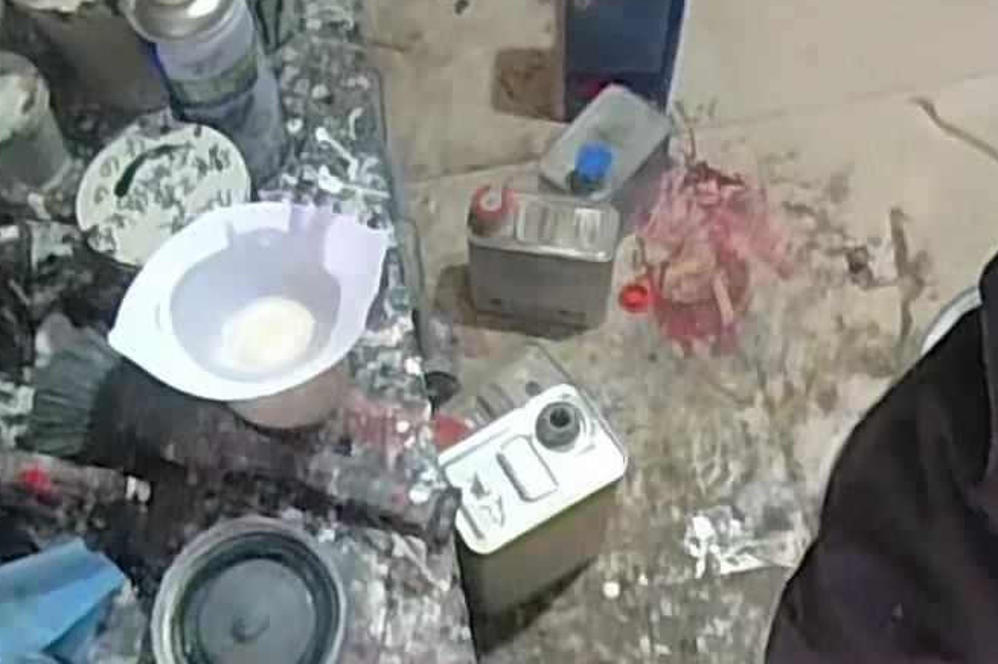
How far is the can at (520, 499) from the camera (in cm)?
115.4
